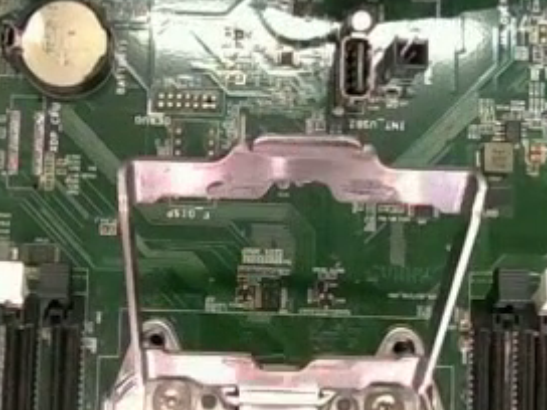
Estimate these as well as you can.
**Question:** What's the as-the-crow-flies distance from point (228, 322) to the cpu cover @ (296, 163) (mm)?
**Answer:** I get 63mm.

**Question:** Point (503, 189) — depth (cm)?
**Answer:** 18.7cm, roughly.

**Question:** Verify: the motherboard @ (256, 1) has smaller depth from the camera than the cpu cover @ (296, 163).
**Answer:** no

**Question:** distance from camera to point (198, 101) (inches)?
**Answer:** Its depth is about 7.3in.

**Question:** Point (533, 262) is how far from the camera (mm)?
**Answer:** I'd say 185mm.

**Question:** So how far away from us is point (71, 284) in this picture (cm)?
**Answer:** Roughly 16.2cm from the viewpoint.

